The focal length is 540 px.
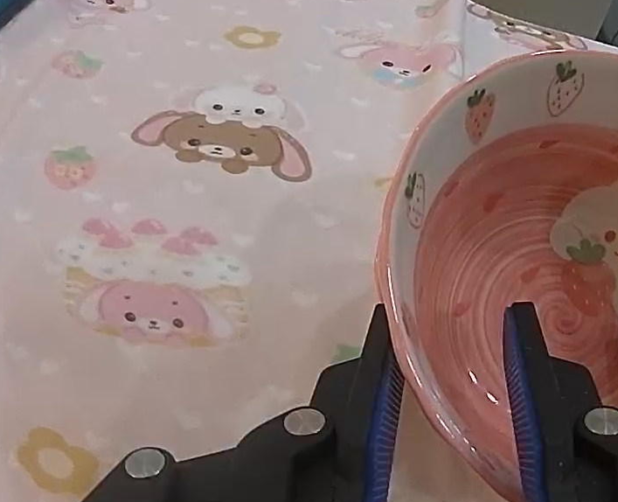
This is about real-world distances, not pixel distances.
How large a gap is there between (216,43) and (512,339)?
0.280 metres

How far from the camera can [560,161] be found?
0.143 m

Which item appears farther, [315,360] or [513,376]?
[315,360]

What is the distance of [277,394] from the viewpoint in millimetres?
203

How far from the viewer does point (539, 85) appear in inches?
4.96

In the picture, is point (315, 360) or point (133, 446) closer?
point (133, 446)

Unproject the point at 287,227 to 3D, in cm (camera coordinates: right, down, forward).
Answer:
(-1.0, -1.0, 24.5)

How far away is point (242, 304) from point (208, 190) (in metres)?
0.063

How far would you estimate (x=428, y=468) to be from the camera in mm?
187

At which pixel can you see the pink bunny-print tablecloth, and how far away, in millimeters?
(107,203), 248 millimeters

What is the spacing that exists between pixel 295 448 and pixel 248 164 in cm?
20.1

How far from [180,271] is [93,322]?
0.148ft

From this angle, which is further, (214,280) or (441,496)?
(214,280)

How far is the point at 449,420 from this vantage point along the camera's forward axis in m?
0.091

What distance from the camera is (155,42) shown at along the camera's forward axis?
0.315m

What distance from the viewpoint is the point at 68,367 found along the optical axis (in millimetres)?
204

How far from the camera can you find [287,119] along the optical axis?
283 mm

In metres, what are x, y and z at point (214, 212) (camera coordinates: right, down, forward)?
(-0.044, -0.017, 0.248)

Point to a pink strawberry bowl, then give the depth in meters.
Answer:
(597, 220), 0.150 meters
